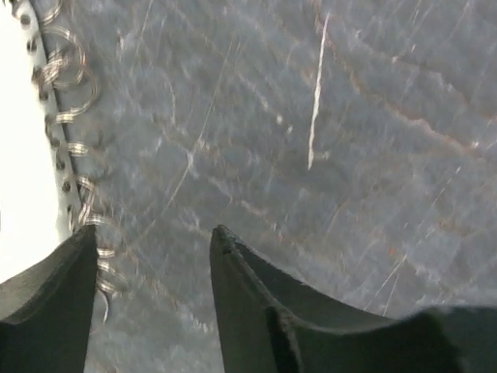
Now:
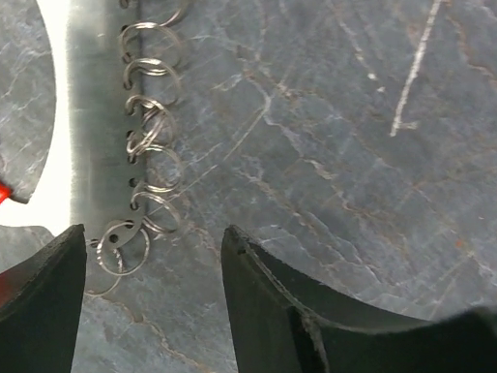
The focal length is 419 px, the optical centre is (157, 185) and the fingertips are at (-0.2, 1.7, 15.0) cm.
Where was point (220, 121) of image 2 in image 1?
[151, 182]
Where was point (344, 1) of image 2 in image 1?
[241, 60]
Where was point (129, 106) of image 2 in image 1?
[65, 185]
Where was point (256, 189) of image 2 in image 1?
[197, 235]
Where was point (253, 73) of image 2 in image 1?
[172, 134]
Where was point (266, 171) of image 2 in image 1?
[202, 219]
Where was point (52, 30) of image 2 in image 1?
out of view
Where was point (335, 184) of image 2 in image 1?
[267, 219]
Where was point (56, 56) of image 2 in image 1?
out of view
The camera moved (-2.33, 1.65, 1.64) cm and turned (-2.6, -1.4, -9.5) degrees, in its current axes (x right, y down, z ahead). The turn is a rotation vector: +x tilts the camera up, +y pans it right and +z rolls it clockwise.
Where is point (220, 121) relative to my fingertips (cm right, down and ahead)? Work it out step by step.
In image 1: (151, 182)
Lens distortion: small
Without the rotation = (151, 182) rotated by (2.6, 1.4, 9.5) degrees = (163, 163)
Shift in x = 163 - 220 = -57 px
Pixels from centre = 163 - 157 = 6 px
Depth = (focal length * move right - pixels from centre * move ahead) / shift = (419 * (-2.33) - 6 * 1.64) / (-57) = (-976.27 - 9.84) / (-57) = -986.11 / (-57) = 17.3 cm
Right of the camera = (x - centre x) * depth / focal length = (220 - 157) * 17.3 / 419 = 2.6 cm
Down from the camera = (y - centre y) * depth / focal length = (121 - 185) * 17.3 / 419 = -2.6 cm
From the fingertips = (right, down, depth) - fingertips = (2.6, -2.6, 17.3) - (-0.2, 1.7, 15.0) = (2.8, -4.3, 2.3) cm
Between the fingers? no
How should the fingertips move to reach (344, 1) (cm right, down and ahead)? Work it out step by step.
In image 1: (241, 60)
Lens distortion: small
Without the rotation = (241, 60) rotated by (2.6, 1.4, 9.5) degrees = (274, 55)
Shift in x = 274 - 344 = -70 px
Pixels from centre = 274 - 157 = 117 px
Depth = (focal length * move right - pixels from centre * move ahead) / shift = (419 * (-2.33) - 117 * 1.64) / (-70) = (-976.27 - 191.88) / (-70) = -1168.15 / (-70) = 16.7 cm
Right of the camera = (x - centre x) * depth / focal length = (344 - 157) * 16.7 / 419 = 7.5 cm
Down from the camera = (y - centre y) * depth / focal length = (1 - 185) * 16.7 / 419 = -7.3 cm
From the fingertips = (right, down, depth) - fingertips = (7.5, -7.3, 16.7) - (-0.2, 1.7, 15.0) = (7.7, -9.0, 1.7) cm
Between the fingers? no
